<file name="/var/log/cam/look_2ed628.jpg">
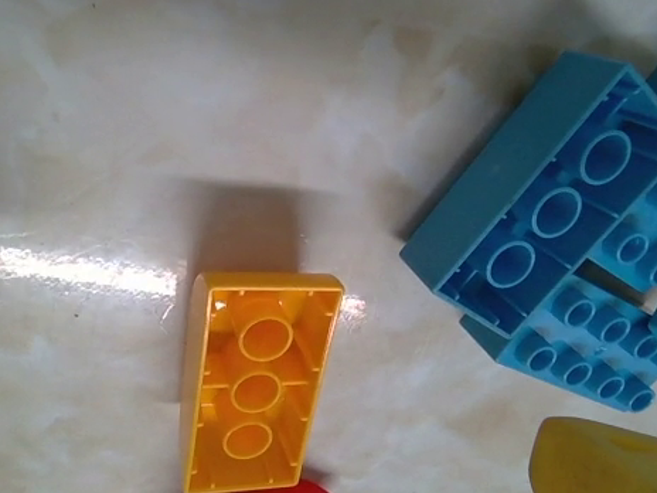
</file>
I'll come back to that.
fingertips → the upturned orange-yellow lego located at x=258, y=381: 45 mm.
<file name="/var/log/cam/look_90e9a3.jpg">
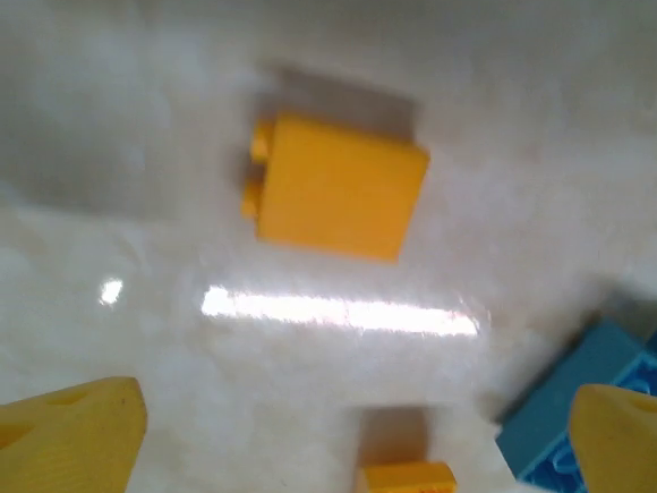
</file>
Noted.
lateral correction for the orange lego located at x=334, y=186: Left: 6 mm.
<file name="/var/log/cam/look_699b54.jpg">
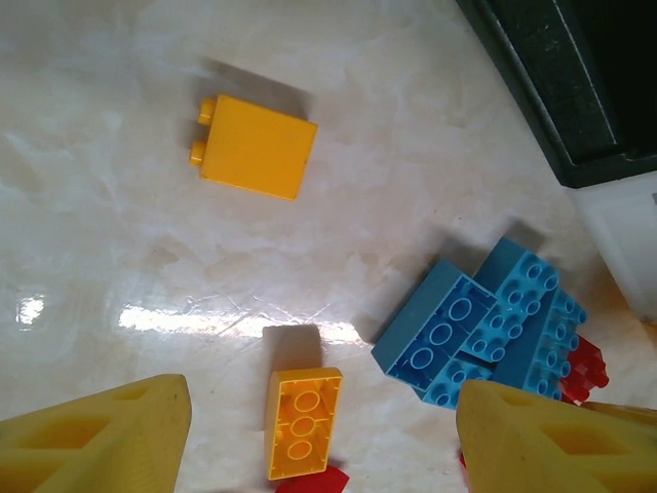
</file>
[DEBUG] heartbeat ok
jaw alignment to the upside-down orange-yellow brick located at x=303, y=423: Left: 11 mm / down: 97 mm.
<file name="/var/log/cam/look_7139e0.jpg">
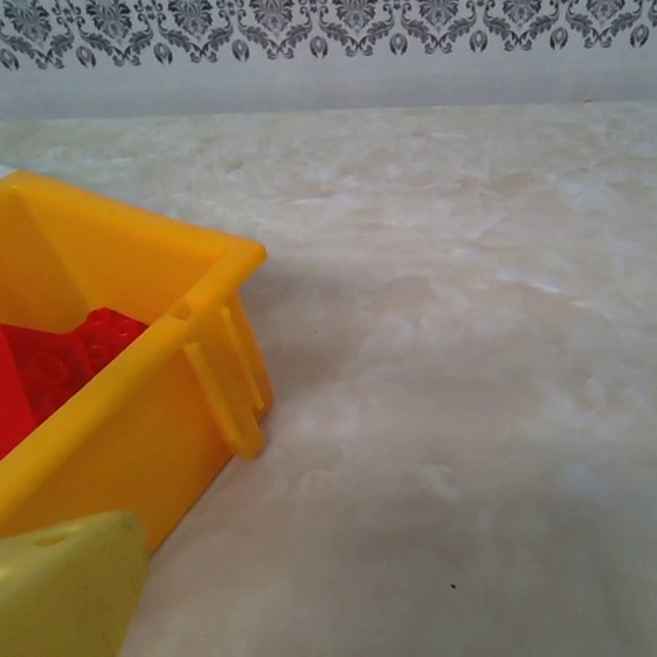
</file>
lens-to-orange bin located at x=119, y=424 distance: 141 mm.
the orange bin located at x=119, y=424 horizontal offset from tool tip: Left: 76 mm.
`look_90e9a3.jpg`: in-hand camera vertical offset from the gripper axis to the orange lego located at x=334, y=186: Up: 36 mm.
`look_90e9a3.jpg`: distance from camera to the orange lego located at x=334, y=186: 109 mm.
